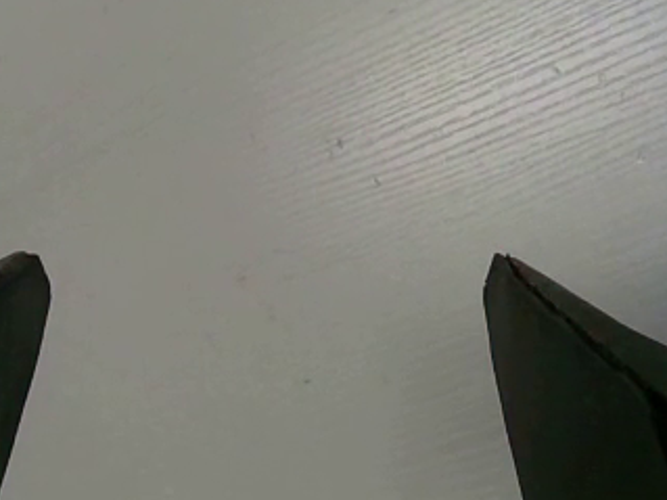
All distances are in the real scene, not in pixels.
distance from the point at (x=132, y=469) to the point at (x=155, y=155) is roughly 15 cm
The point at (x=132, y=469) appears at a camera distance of 40 cm.
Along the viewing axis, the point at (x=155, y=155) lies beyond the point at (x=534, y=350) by 25 cm.
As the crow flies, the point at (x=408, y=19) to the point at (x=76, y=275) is 21 cm.
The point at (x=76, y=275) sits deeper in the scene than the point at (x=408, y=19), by 9 cm.
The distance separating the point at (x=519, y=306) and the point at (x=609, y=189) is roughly 18 cm.
